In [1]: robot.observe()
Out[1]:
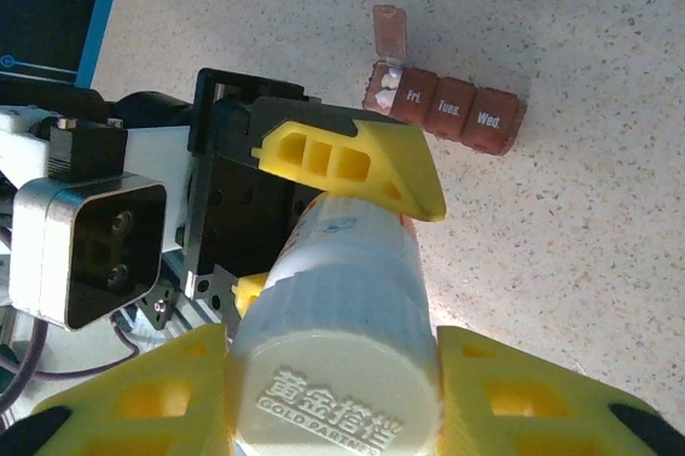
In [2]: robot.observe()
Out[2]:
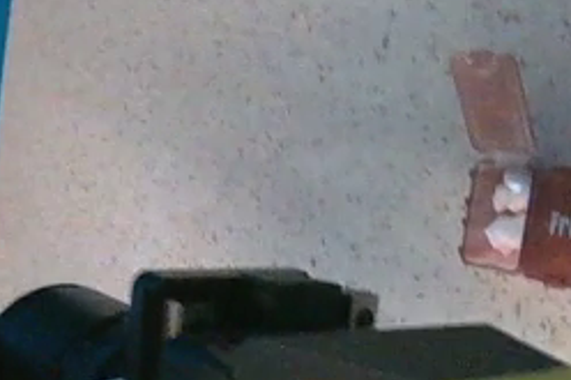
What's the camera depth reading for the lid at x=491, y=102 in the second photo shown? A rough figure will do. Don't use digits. thirty-one centimetres
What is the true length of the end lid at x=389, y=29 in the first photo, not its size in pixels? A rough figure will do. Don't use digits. four centimetres
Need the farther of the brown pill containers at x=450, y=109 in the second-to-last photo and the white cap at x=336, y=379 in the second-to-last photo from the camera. the brown pill containers
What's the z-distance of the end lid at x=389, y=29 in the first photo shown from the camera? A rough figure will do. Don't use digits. thirty-three centimetres
